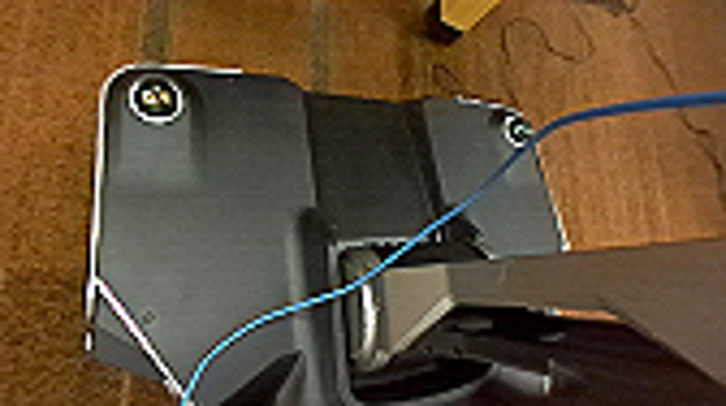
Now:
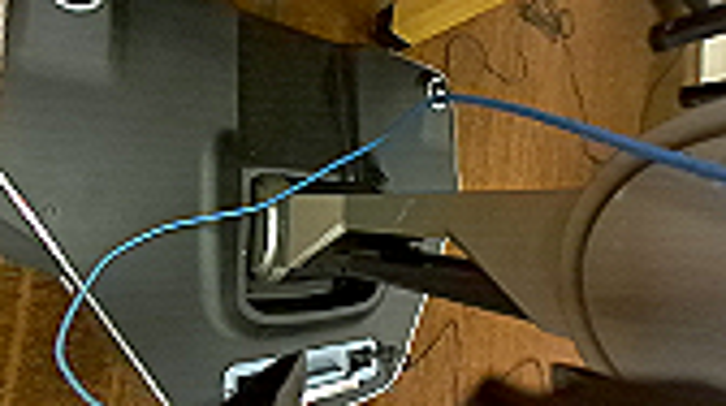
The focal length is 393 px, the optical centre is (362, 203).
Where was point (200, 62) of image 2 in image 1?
[274, 147]
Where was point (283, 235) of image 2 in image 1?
[380, 314]
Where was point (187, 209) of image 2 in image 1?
[277, 298]
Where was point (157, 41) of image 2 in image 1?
[233, 135]
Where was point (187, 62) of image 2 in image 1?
[262, 150]
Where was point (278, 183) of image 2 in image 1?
[365, 255]
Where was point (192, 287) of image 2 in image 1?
[291, 383]
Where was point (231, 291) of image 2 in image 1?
[332, 383]
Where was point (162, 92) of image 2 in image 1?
[241, 183]
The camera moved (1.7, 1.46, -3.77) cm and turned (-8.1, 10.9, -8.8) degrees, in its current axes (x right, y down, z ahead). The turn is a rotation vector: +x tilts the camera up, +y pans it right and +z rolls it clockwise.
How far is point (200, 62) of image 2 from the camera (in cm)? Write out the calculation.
Same point in image 1: (274, 147)
Lens distortion: small
With the camera's turn undone = (274, 147) rotated by (8.1, -10.9, 8.8) degrees = (202, 63)
Parallax in x = 202 - 200 = 2 px, too small to triangulate
Depth ~ 46.8 cm
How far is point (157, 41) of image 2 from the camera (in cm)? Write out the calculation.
Same point in image 1: (233, 135)
Lens distortion: small
With the camera's turn undone = (233, 135) rotated by (8.1, -10.9, 8.8) degrees = (155, 39)
Parallax in x = 155 - 157 = -2 px, too small to triangulate
Depth ~ 44.4 cm
